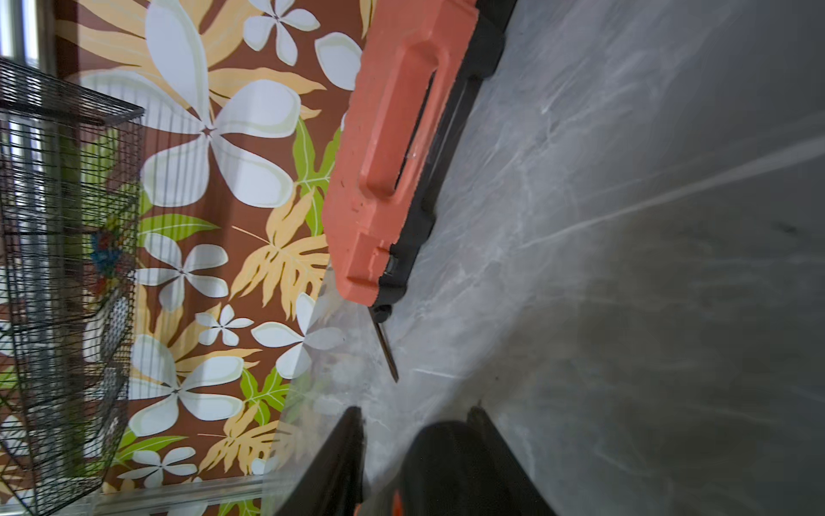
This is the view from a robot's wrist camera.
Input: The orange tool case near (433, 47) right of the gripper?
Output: yes
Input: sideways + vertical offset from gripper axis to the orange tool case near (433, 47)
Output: right: 12 millimeters, up: 117 millimeters
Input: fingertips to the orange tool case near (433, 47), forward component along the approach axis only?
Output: 154 millimeters
